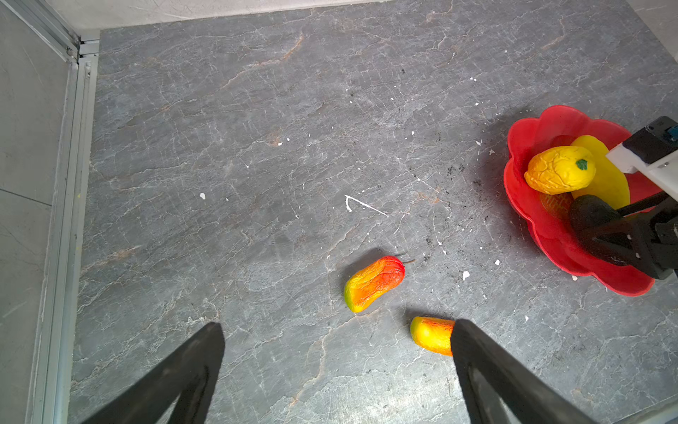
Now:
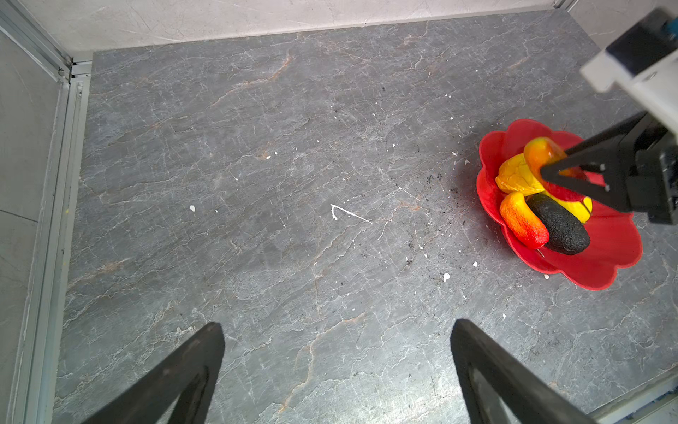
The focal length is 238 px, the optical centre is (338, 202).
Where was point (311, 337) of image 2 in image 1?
[323, 332]
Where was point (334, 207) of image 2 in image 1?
[348, 198]
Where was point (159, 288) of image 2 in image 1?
[170, 276]
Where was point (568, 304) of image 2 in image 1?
[596, 307]
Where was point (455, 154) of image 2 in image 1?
[479, 143]
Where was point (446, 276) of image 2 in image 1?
[466, 273]
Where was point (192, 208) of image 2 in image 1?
[202, 196]
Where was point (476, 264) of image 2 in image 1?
[498, 262]
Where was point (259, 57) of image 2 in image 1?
[271, 36]
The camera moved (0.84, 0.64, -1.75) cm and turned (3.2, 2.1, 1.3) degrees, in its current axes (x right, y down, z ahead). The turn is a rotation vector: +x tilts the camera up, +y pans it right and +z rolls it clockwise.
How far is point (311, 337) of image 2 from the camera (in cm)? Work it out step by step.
Match in image 1: (323, 332)
Lens distortion: small, but non-square pixels can throw off triangulation
Estimated depth ≈ 29.9 cm
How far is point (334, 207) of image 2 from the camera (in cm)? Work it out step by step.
Match in image 1: (348, 198)
Lens distortion: small
Corrected for the turn = (348, 198) rotated by (-3.2, -2.1, -1.3) degrees = (339, 211)
Shift in x = 339 − 334 = 5 px, too small to triangulate
Estimated depth ≈ 36.5 cm
